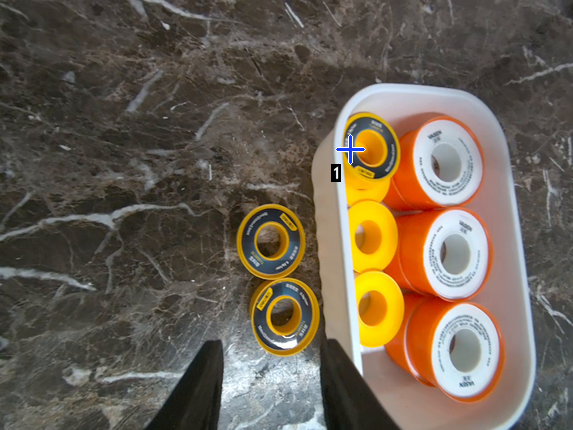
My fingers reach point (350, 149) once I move 6.3 centimeters to the right, 4.6 centimeters up and 12.7 centimeters forward.
